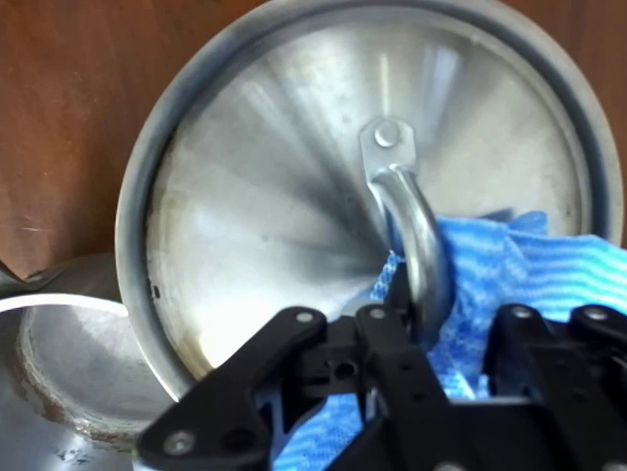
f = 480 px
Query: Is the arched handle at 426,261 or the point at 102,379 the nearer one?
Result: Closer: the arched handle at 426,261
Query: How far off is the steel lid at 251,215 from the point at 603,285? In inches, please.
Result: Close to 4.8in.
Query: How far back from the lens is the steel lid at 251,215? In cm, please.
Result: I'd estimate 18.0cm.
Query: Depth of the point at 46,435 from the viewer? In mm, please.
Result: Somewhere near 284mm.
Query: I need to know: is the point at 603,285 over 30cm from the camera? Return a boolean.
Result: false
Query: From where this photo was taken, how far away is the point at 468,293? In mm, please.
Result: Maybe 140mm.
